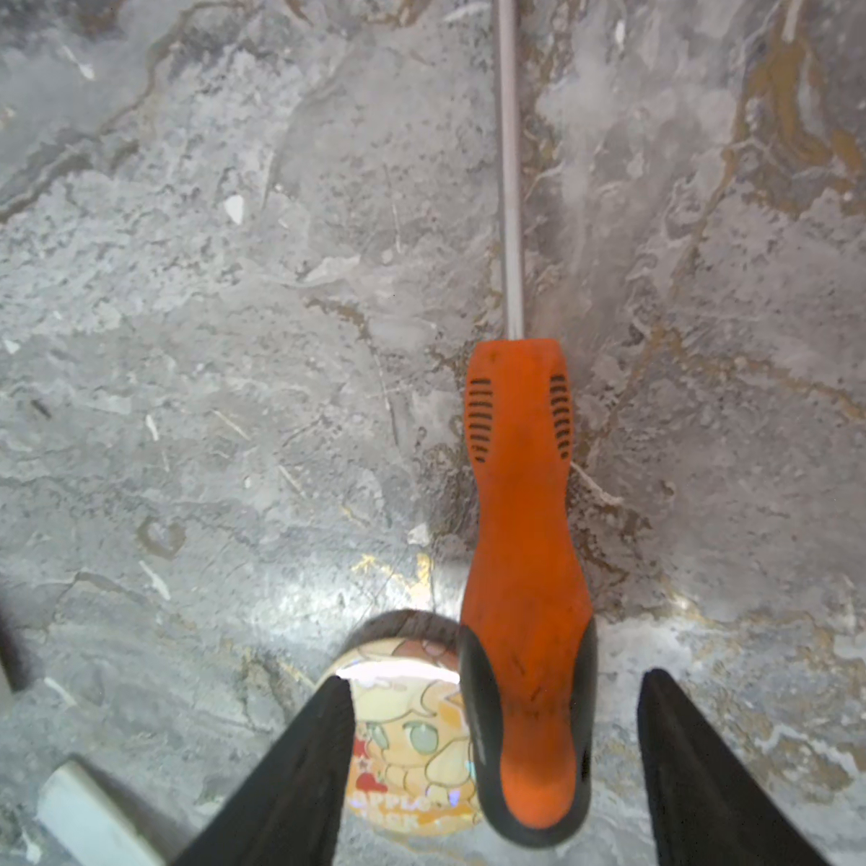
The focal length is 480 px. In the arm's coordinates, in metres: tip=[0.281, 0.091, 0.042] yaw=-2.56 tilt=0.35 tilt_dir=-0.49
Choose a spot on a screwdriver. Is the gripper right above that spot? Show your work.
Screwdriver: pixel (525, 608)
Where the gripper would land: (487, 693)
Offset right in the picture ≈ 0.007 m
Offset up in the picture ≈ 0.017 m
Picture right, in the arm's axes = (cos(yaw), sin(yaw)) = (cos(-2.56), sin(-2.56)) = (-0.836, -0.549)
Picture up, in the arm's axes = (-sin(yaw), cos(yaw)) = (0.549, -0.836)
Move = offset right * picture right + offset up * picture up = 0.007 * (-0.836, -0.549) + 0.017 * (0.549, -0.836) = (0.003, -0.018) m
Target = tip + move = (0.281, 0.091) + (0.003, -0.018) = (0.284, 0.073) m
Length of the move = sqrt(0.003^2 + (-0.018)^2) = 0.018 m
Lined up (within 0.02 m)? 0.018 < 0.02, so yes
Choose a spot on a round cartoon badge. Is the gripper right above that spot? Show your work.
Round cartoon badge: pixel (410, 792)
Where the gripper would land: (487, 693)
Offset right in the picture ≈ -0.025 m
Offset up in the picture ≈ -0.047 m
Picture right, in the arm's axes = (cos(yaw), sin(yaw)) = (cos(-2.56), sin(-2.56)) = (-0.836, -0.549)
Picture up, in the arm's axes = (-sin(yaw), cos(yaw)) = (0.549, -0.836)
Move = offset right * picture right + offset up * picture up = -0.025 * (-0.836, -0.549) + (-0.047) * (0.549, -0.836) = (-0.005, 0.053) m
Target = tip + move = (0.281, 0.091) + (-0.005, 0.053) = (0.276, 0.144) m
Length of the move = sqrt((-0.005)^2 + 0.053^2) = 0.053 m
Lined up (within 0.02 m)? 0.053 >= 0.02, so no
